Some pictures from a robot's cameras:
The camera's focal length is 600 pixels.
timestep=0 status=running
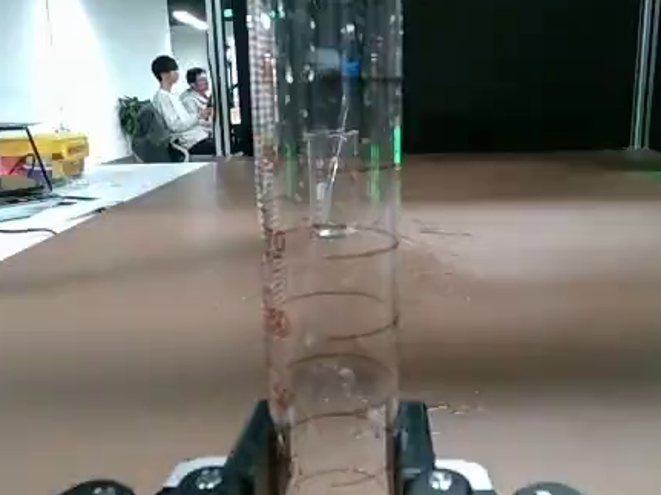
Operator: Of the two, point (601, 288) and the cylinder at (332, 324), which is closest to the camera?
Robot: Closer: the cylinder at (332, 324)
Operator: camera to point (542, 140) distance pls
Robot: It's about 64.8 inches away.
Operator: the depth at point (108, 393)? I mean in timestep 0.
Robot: Approximately 13.7 inches.
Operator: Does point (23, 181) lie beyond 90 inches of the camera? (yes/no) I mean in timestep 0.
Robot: No
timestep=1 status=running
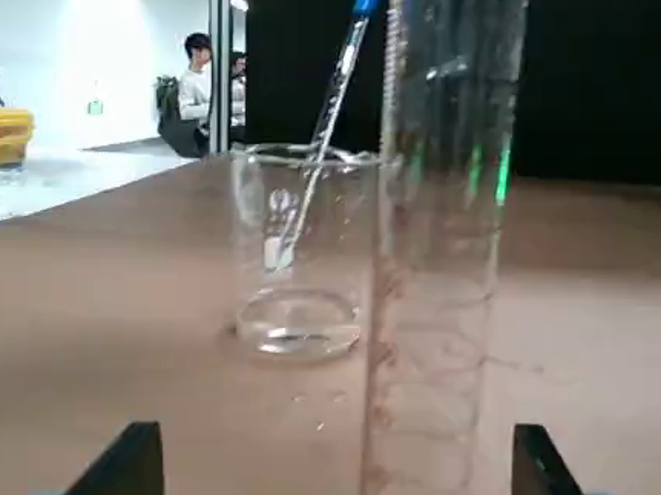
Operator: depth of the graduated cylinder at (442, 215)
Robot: The camera is 5.3 inches from the graduated cylinder at (442, 215).
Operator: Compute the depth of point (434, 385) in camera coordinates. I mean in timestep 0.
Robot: I'd estimate 13.3 inches.
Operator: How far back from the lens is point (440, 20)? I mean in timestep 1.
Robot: Its depth is about 4.8 inches.
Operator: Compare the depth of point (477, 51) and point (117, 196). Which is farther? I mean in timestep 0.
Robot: Point (477, 51), I'd say.
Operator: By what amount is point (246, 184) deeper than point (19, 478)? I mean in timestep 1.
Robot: Point (246, 184) is 4.3 inches farther back.
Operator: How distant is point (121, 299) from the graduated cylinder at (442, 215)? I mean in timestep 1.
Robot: I'd say 14.3 inches.
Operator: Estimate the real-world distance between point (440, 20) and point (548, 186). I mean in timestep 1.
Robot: Close to 44.6 inches.
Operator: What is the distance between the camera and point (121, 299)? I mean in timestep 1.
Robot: Close to 17.7 inches.
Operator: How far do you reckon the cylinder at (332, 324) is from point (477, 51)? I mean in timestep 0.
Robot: Straight line: 64.0 inches.
